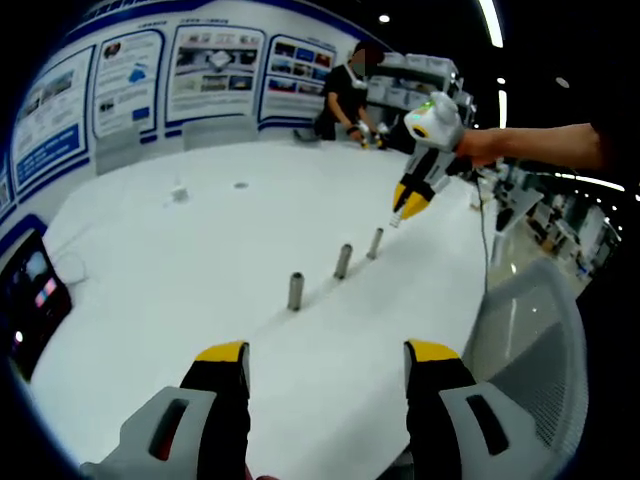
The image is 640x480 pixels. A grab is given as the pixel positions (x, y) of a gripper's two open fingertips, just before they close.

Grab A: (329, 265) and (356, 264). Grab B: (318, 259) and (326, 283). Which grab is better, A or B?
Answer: A

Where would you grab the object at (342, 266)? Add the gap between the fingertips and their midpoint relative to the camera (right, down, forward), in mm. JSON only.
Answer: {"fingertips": [[337, 253], [349, 274]], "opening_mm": 45, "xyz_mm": [28, 26, 298]}

